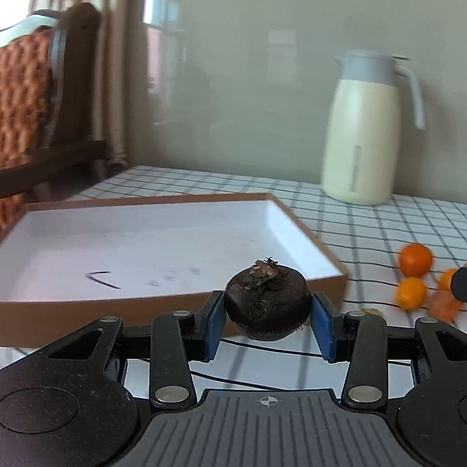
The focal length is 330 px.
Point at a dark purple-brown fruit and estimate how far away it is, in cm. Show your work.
Position in the image: (268, 298)
Edge pixels: (234, 323), (303, 277)
Size in pixels = √((303 − 234)² + (323 − 277)²) = 83 px
True size ≈ 3.7 cm
Depth = focal length × true size / size in pixels = 330 × 3.7 / 83 = 14.7 cm
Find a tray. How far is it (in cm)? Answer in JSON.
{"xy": [74, 262], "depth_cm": 31.0}
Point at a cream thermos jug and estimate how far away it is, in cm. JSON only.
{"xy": [360, 155], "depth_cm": 52.3}
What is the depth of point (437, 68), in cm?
56.8
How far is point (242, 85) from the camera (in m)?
0.657
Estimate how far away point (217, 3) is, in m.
0.601
